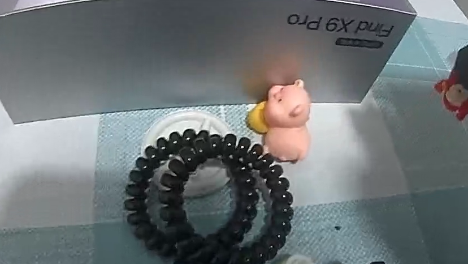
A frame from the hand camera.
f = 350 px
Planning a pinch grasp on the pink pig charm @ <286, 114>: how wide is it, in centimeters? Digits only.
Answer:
1.8
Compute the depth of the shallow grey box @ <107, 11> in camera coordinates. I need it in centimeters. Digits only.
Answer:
9.8
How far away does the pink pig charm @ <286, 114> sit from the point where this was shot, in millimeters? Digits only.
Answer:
142
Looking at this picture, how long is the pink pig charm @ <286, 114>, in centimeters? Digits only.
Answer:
3.2
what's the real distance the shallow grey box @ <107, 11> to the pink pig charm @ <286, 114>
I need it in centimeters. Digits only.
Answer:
8.1
